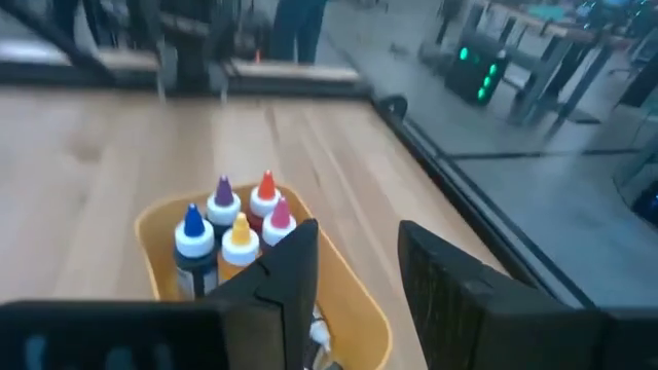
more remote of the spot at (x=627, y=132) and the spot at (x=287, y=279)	The spot at (x=627, y=132)
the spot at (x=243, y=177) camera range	45.4 centimeters
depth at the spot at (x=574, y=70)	312.7 centimeters
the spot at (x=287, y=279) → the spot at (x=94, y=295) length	30.5 centimeters
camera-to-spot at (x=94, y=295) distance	28.7 centimeters
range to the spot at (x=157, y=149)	46.4 centimeters
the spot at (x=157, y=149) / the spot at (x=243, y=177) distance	13.0 centimeters
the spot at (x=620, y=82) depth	318.8 centimeters
